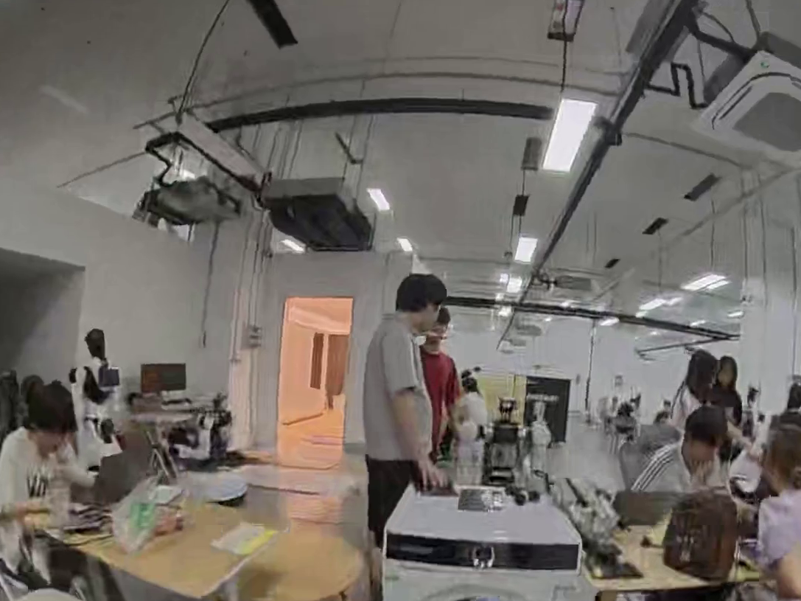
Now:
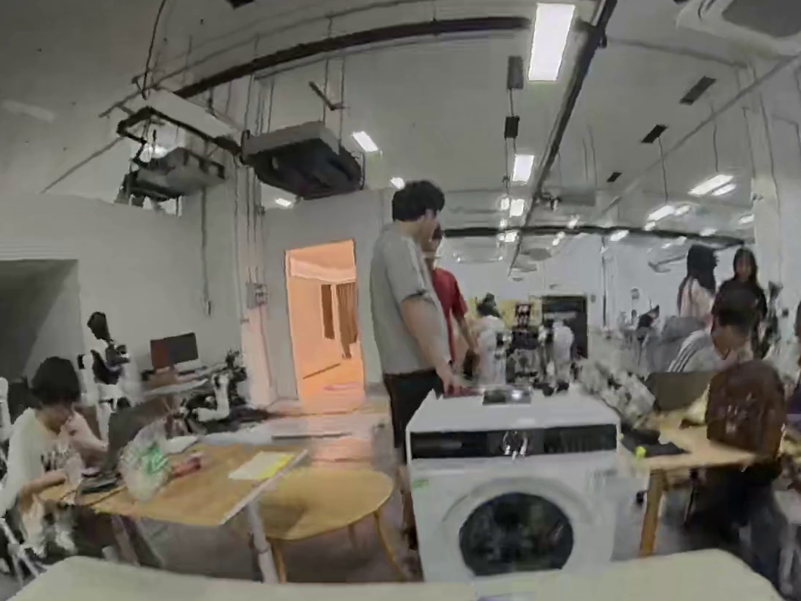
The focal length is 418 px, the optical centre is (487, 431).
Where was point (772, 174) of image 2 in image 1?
[764, 276]
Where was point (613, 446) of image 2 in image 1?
[574, 565]
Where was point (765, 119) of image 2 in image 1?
[763, 223]
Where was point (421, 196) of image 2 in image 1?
[426, 288]
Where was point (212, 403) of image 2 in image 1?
[193, 441]
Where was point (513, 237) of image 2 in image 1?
[507, 311]
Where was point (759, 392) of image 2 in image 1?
[715, 523]
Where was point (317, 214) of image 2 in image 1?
[323, 265]
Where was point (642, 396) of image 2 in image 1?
[607, 515]
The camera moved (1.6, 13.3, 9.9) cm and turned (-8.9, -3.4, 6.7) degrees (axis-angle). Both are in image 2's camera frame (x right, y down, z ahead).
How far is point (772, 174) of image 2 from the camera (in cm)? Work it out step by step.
In image 1: (764, 276)
Lens distortion: too large to triangulate
Estimated depth ≈ 430.7 cm
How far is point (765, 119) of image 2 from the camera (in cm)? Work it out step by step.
In image 1: (763, 223)
Lens distortion: too large to triangulate
Estimated depth ≈ 400.9 cm
